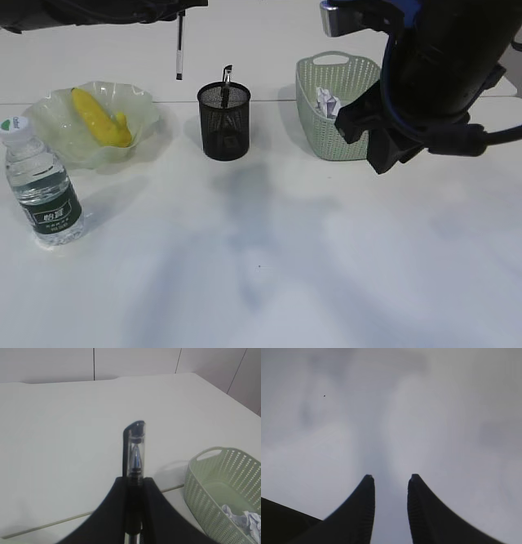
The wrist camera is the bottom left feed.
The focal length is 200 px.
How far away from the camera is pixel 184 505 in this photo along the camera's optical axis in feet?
1.316

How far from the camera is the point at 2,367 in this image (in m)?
0.689

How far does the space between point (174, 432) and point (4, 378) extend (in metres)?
0.617

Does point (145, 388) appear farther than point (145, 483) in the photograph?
Yes

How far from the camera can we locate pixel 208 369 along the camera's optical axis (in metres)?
1.009

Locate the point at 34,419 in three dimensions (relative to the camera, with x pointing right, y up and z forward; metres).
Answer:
(-0.272, 0.055, 0.575)

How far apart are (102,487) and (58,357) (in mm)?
540

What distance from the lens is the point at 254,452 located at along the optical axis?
0.566m

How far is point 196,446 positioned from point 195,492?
0.761 feet

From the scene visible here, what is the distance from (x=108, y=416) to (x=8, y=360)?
1.288 ft

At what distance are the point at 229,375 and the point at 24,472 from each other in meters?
1.072

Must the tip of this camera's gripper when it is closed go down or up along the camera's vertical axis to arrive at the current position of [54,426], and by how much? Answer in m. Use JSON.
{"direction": "up", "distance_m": 0.067}

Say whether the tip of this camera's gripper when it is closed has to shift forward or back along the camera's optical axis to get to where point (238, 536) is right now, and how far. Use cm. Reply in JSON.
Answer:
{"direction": "forward", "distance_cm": 16.0}

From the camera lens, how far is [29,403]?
637mm

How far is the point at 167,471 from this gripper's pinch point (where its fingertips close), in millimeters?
368

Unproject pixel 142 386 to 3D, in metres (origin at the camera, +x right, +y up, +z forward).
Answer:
(0.049, 0.217, 0.828)

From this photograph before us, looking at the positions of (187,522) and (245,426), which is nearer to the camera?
(187,522)

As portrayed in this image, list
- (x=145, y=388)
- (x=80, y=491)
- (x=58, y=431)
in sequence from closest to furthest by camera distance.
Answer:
(x=80, y=491)
(x=58, y=431)
(x=145, y=388)

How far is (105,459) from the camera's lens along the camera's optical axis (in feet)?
1.584

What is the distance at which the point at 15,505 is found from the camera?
0.370 meters

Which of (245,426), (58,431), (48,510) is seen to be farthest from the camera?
(245,426)

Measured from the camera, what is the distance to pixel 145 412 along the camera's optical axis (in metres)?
0.671

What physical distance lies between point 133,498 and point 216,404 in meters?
0.753

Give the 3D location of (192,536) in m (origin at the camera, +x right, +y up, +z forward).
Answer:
(0.020, -0.031, 0.064)

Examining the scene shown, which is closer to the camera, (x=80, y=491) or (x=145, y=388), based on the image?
(x=80, y=491)

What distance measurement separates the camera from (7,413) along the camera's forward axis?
1.924 feet

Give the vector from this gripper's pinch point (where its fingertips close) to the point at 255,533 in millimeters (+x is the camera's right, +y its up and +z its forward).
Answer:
(173, -100, 162)
